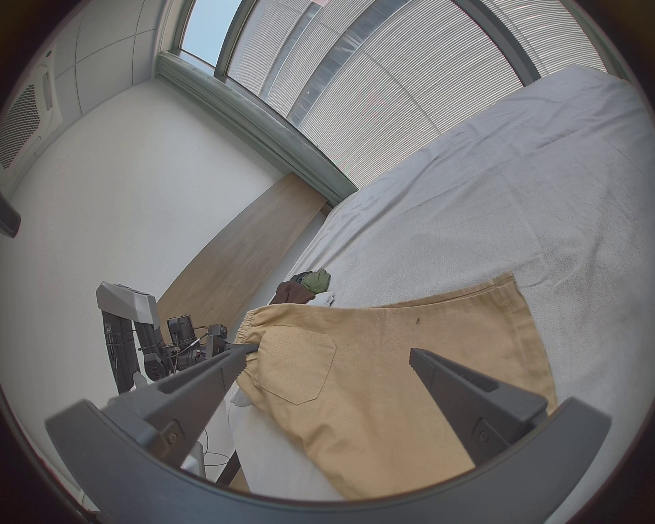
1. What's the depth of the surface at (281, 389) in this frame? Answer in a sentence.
The camera depth at the surface at (281, 389) is 221mm.
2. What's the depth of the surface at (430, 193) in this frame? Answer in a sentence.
The camera depth at the surface at (430, 193) is 423mm.
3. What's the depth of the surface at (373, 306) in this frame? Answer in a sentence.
The camera depth at the surface at (373, 306) is 332mm.
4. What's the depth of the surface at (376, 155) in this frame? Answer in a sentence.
The camera depth at the surface at (376, 155) is 1061mm.
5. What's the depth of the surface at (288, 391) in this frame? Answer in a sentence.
The camera depth at the surface at (288, 391) is 218mm.
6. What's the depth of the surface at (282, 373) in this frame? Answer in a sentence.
The camera depth at the surface at (282, 373) is 245mm.
